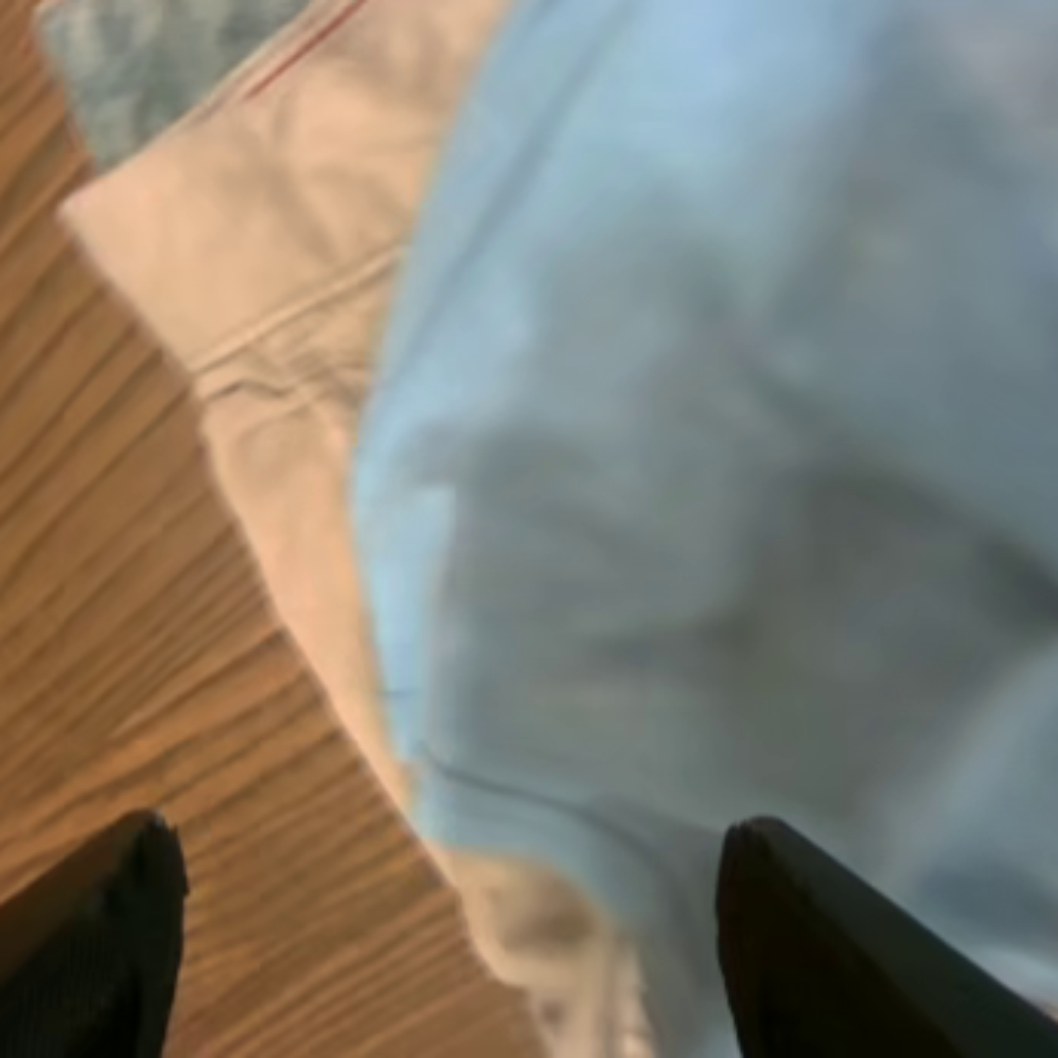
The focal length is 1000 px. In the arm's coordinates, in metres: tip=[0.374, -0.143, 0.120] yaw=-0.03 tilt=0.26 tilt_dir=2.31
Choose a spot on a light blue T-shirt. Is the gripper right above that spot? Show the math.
Light blue T-shirt: at (946, 417)
Spot straight below the gripper: (543, 571)
Gap right in the image ≈ 0.067 m
Gap up in the image ≈ 0.031 m
Image right, in the arm's axes = (cos(yaw), sin(yaw)) = (cos(-0.03), sin(-0.03)) = (1.000, -0.030)
Image up, in the arm's axes = (-sin(yaw), cos(yaw)) = (0.030, 1.000)
Move = gap right × image right + gap up × image up = 0.067 × (1.000, -0.030) + 0.031 × (0.030, 1.000) = (0.068, 0.029) m
Goal = tip + move = (0.374, -0.143) + (0.068, 0.029) = (0.442, -0.114) m
Distance to move = √(0.068² + 0.029²) = 0.074 m
Lined up (within 0.02 m)? 0.074 ≥ 0.02, so no
